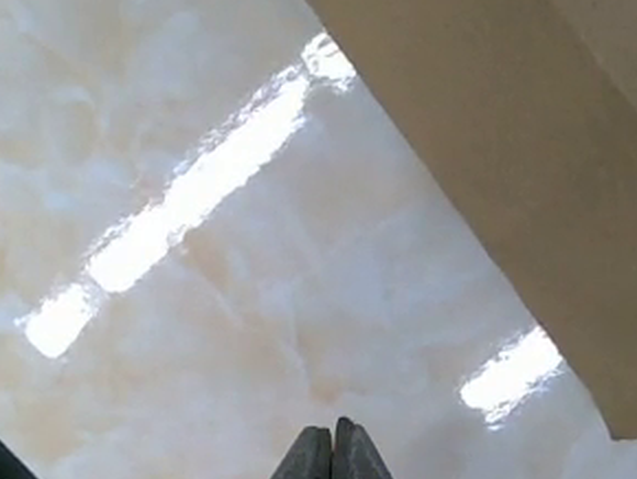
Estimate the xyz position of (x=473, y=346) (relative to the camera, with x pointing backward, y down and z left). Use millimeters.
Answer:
(-185, 23, -34)

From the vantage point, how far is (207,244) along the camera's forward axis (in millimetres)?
187

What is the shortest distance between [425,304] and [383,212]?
22 millimetres

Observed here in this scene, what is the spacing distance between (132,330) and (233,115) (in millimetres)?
52

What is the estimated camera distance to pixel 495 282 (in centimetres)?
18.3

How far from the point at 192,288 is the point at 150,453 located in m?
0.040

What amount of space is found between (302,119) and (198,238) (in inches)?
1.31

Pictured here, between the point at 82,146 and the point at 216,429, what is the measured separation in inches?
2.67

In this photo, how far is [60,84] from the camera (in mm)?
185

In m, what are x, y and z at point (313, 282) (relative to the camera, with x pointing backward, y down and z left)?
(-0.186, 0.009, 0.001)

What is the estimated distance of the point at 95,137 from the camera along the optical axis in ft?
0.609

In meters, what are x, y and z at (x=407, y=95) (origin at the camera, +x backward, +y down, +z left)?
(-0.166, -0.027, -0.017)

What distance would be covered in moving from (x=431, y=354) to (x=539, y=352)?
0.077 ft

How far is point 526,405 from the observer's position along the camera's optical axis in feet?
0.611

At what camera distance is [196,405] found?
0.191 meters

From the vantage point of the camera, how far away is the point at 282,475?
11.2cm

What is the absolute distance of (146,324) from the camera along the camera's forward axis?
0.190 m

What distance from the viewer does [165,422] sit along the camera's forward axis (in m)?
0.192
